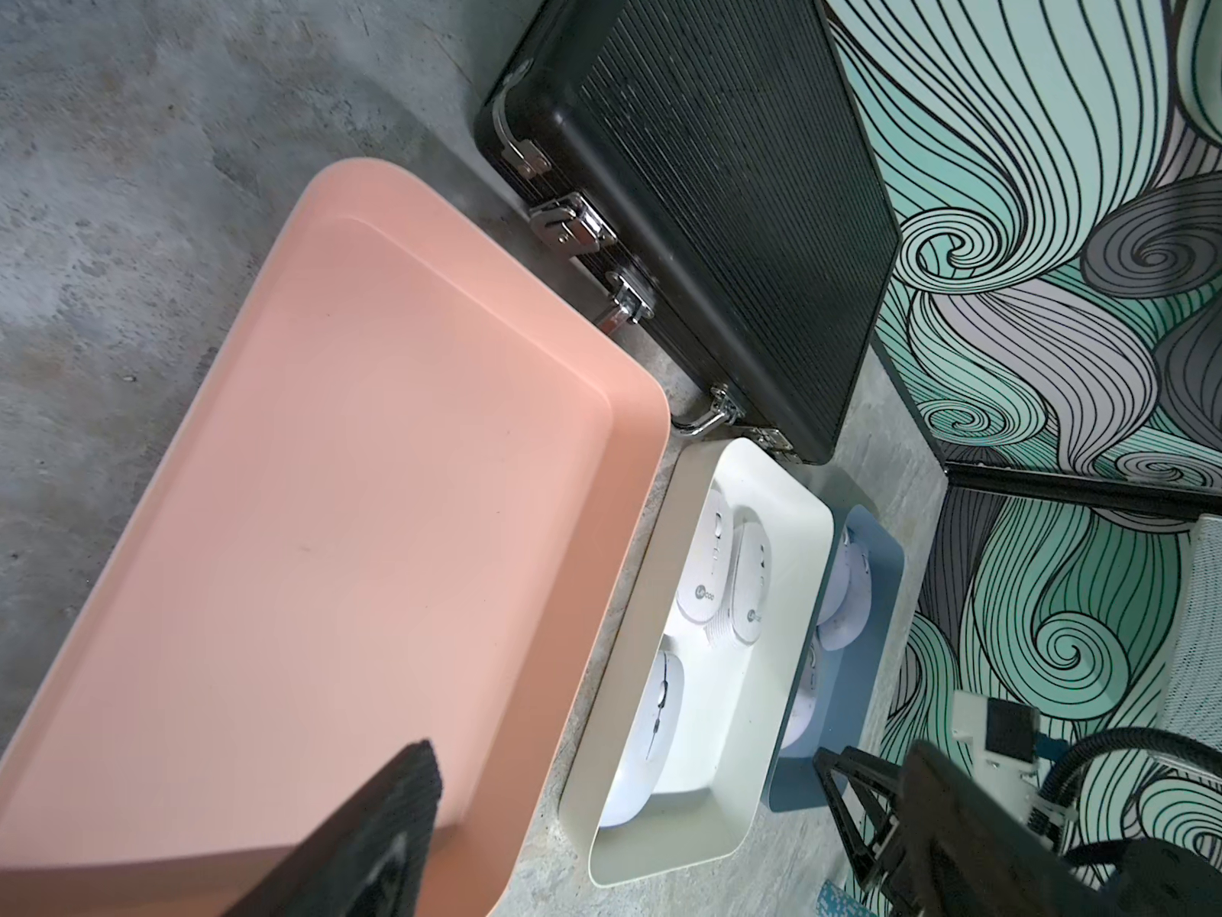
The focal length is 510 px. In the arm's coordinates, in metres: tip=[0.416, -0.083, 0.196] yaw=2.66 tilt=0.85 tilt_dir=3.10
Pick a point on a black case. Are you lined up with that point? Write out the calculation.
Black case: at (679, 109)
Going straight down, the gripper lands at: (361, 548)
Offset right in the image ≈ 0.126 m
Offset up in the image ≈ 0.184 m
Image right, in the arm's axes = (cos(yaw), sin(yaw)) = (cos(2.66), sin(2.66)) = (-0.886, 0.463)
Image up, in the arm's axes = (-sin(yaw), cos(yaw)) = (-0.463, -0.886)
Move = offset right · image right + offset up · image up = 0.126 · (-0.886, 0.463) + 0.184 · (-0.463, -0.886) = (-0.197, -0.105) m
New position = tip + move = (0.416, -0.083) + (-0.197, -0.105) = (0.219, -0.188) m
Distance to move = √((-0.197)² + (-0.105)²) = 0.223 m
Lined up (within 0.02 m)? 0.223 ≥ 0.02, so no
